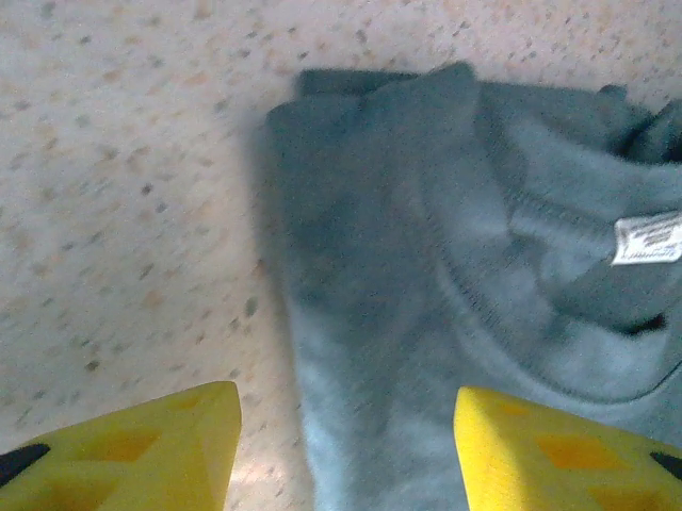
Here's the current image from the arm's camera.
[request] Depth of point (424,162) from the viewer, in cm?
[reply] 11.4 centimetres, roughly.
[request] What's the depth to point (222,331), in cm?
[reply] 11.5 centimetres.
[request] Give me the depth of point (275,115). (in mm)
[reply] 103 millimetres from the camera.
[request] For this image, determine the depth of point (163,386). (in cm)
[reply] That's 11.0 centimetres.
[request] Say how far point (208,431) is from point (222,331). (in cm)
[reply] Approximately 4.2 centimetres.
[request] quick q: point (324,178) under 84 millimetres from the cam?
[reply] No.
